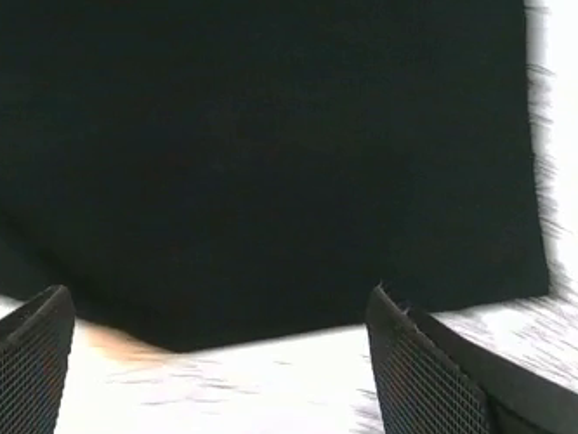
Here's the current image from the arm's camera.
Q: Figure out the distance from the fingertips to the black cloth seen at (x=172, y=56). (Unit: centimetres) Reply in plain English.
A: The separation between the fingertips and the black cloth seen at (x=172, y=56) measures 9.6 centimetres.
